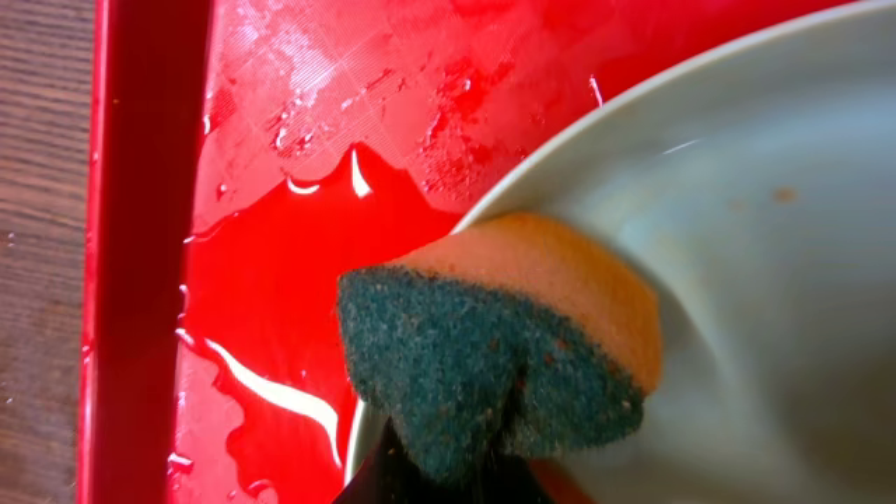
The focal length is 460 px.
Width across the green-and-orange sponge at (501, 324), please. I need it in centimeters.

3.9 cm

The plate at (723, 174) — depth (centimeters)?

8.0 cm

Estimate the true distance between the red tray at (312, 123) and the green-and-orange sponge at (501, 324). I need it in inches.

2.5 in

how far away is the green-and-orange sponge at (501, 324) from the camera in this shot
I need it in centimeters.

6.6 cm

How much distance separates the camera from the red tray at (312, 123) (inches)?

4.0 in

